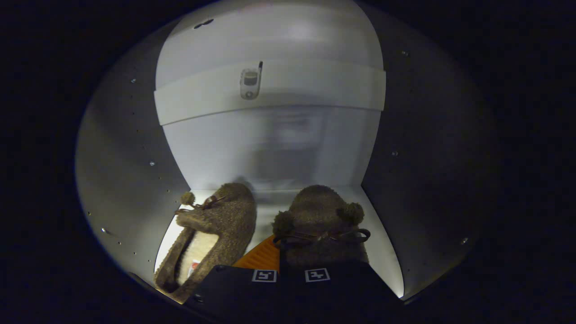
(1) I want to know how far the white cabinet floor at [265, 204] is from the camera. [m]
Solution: 0.222m
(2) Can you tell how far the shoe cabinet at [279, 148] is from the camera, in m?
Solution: 0.206m
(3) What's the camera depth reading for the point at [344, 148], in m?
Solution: 0.206m
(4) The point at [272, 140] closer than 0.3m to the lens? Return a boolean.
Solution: true
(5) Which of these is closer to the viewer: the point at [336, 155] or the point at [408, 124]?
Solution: the point at [408, 124]
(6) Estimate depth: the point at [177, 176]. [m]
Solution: 0.224m
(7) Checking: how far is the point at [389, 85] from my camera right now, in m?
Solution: 0.133m
